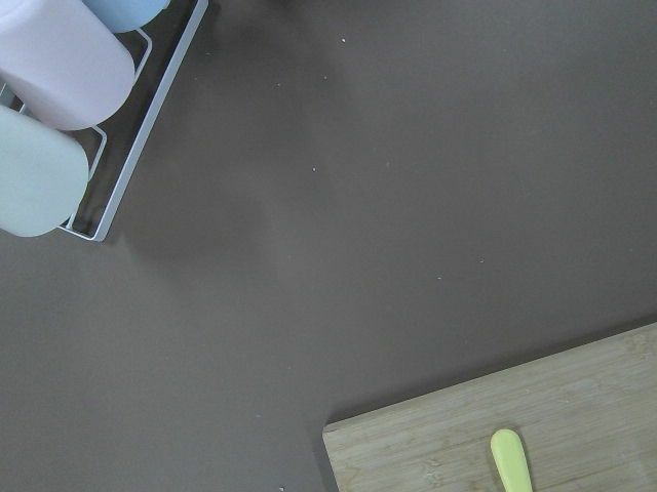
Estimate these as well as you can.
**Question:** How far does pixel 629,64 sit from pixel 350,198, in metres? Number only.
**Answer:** 0.248

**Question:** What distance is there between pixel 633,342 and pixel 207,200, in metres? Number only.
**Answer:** 0.346

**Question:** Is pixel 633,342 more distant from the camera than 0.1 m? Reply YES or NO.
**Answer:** YES

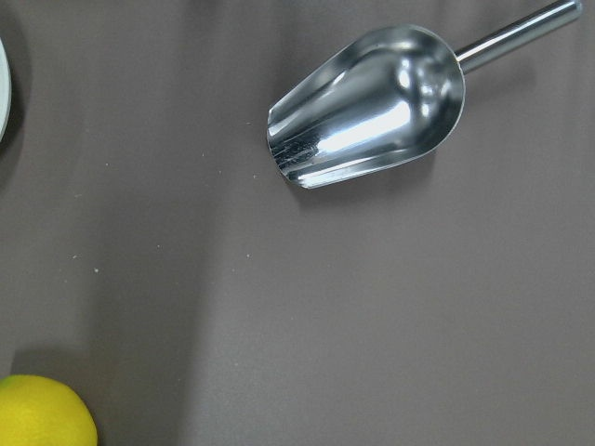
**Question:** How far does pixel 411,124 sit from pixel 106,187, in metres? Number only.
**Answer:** 0.238

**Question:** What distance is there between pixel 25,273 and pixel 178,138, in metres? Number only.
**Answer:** 0.158

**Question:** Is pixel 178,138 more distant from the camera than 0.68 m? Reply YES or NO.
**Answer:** NO

